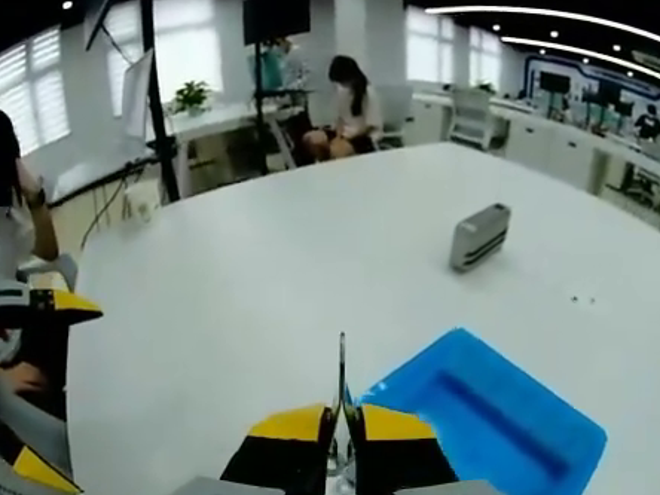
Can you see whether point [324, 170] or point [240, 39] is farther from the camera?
The more distant is point [240, 39].
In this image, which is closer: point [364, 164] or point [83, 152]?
It looks like point [364, 164] is nearer.
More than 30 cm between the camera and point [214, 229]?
yes
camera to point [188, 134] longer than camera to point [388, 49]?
no
